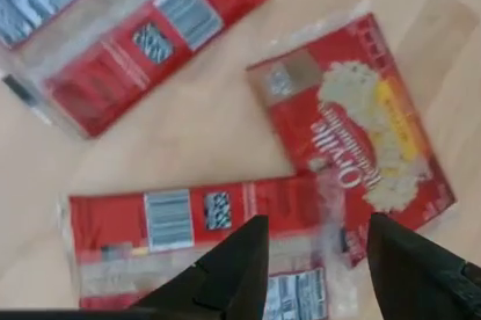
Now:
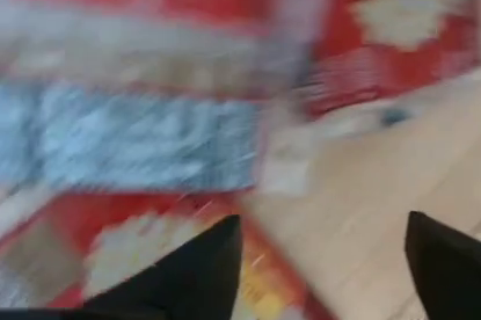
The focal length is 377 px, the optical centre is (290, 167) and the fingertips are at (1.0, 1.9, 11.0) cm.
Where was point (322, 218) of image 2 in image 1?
out of view
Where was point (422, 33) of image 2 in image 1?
[408, 197]
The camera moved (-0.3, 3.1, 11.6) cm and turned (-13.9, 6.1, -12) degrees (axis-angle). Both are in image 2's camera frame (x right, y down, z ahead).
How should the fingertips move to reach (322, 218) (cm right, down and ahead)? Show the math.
In image 1: out of view, so can't triangulate
Estimated depth ≈ 19.4 cm
Right of the camera = (x − centre x) × depth / focal length = (322 − 290) × 19.4 / 377 = 1.6 cm
Down from the camera = (y − centre y) × depth / focal length = (218 − 167) × 19.4 / 377 = 2.6 cm
From the fingertips = (right, down, depth) − fingertips = (1.6, 2.6, 19.4) − (1.0, 1.9, 11.0) = (0.6, 0.7, 8.4) cm
Between the fingers? no
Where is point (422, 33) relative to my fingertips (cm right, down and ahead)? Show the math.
In image 1: (408, 197)
Lens distortion: small
With the camera's turn undone = (408, 197) rotated by (13.9, -6.1, 12) degrees = (367, 125)
Shift in y = 125 − 33 = 92 px
Pixels from centre = 125 − 167 = -42 px
Depth = (focal length × move down − pixels from centre × move ahead) / shift = (377 × 3.1 − (-42) × 11.6) / 92 = (1168.7 − (-487.2)) / 92 = 1655.9 / 92 = 18.0 cm
Right of the camera = (x − centre x) × depth / focal length = (422 − 290) × 18.0 / 377 = 6.3 cm
Down from the camera = (y − centre y) × depth / focal length = (33 − 167) × 18.0 / 377 = -6.4 cm
From the fingertips = (right, down, depth) − fingertips = (6.3, -6.4, 18.0) − (1.0, 1.9, 11.0) = (5.3, -8.3, 7.0) cm
Between the fingers? no
